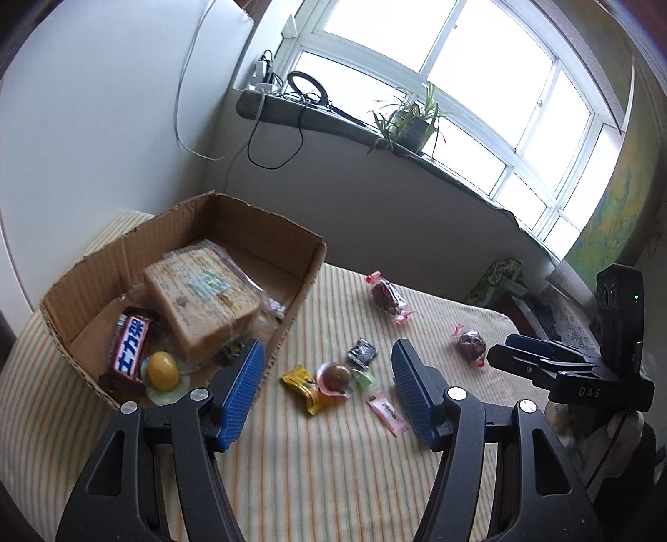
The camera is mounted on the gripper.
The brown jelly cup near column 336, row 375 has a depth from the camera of 222 mm.
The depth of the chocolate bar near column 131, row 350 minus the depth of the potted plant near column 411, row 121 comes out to -462 mm.
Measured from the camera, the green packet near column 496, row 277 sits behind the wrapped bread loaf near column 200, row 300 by 698 mm.
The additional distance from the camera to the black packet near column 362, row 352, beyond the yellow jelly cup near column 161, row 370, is 116 mm.
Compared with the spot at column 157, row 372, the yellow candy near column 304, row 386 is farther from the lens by 63 mm.
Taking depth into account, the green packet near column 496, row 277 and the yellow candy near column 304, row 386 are 990 mm apart.
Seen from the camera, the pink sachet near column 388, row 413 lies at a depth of 221 mm.
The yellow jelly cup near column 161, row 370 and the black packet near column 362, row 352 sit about 195 mm from each other.
